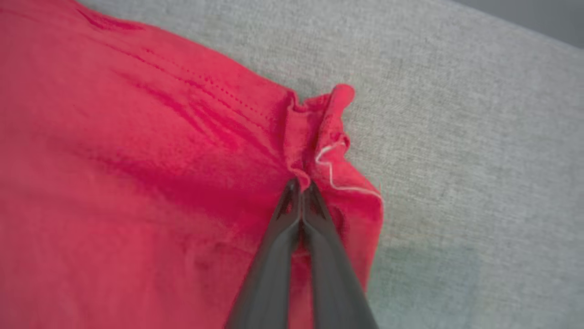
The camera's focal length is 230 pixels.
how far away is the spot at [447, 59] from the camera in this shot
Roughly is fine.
9 centimeters

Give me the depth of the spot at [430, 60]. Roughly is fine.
9 centimeters

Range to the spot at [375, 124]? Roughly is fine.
9 centimeters

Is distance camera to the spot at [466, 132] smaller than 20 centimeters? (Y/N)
Y

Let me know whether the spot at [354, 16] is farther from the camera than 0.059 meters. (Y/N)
Y

